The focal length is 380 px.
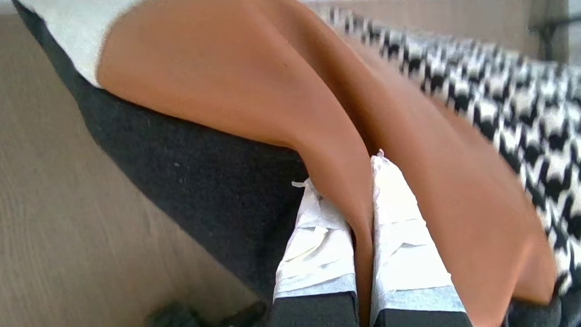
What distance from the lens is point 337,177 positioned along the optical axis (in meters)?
0.11

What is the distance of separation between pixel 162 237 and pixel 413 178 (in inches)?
23.66

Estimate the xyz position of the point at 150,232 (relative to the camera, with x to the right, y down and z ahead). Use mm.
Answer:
(-233, 116, 644)

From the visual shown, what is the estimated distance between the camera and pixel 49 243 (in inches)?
22.24

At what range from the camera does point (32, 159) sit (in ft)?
1.75

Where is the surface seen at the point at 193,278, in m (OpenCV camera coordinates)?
(-0.179, 0.215, 0.705)

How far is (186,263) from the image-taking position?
696 millimetres

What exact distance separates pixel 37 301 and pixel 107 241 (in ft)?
0.41

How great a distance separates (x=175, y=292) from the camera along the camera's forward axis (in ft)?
2.25

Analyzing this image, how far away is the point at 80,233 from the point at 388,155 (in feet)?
1.91

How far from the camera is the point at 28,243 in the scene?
55.1cm

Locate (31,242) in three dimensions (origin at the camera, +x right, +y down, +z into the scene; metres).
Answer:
(-0.367, 0.113, 0.553)

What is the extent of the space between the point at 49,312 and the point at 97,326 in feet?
0.25

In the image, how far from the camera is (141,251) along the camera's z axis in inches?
25.30

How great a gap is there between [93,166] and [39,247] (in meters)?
0.14

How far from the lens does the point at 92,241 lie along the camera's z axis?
1.960 feet

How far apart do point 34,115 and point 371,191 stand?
1.830 feet

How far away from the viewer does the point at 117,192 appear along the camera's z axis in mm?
603
